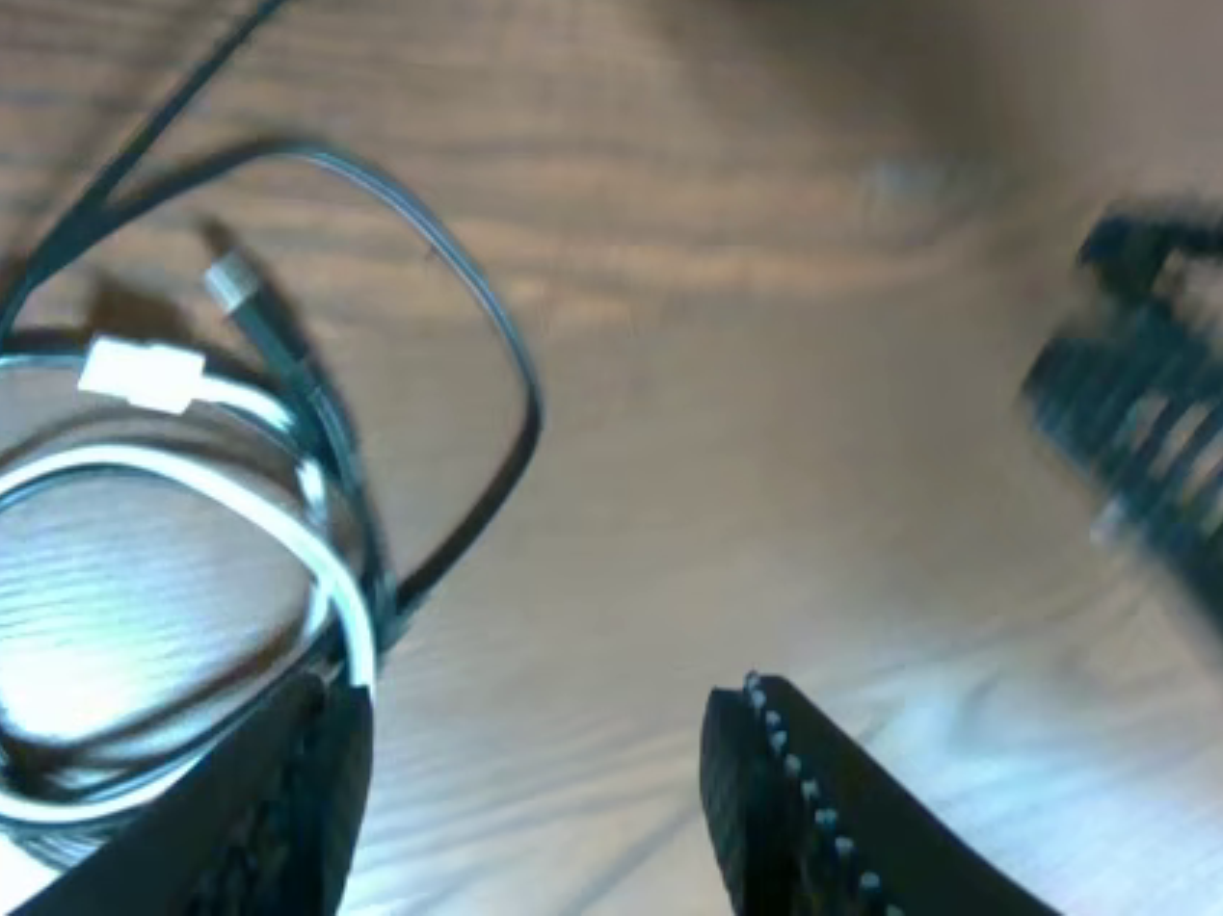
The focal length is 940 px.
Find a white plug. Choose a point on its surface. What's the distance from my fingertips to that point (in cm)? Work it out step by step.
Where the fingertips would meet: pixel (532, 729), depth ≈ 9.5 cm
White plug: pixel (140, 371), depth ≈ 22.6 cm
Ahead = object depth - fingertip depth = 22.6 - 9.5 = 13.1 cm
Right of the fingertips ≈ -9.6 cm
Down from the fingertips ≈ -4.0 cm
Total distance = √(ahead² + right² + down²) = √(13.1² + (-9.6)² + (-4.0)²) = 16.7 cm
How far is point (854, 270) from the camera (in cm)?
36.6
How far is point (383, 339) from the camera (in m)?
0.275
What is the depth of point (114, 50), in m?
0.234
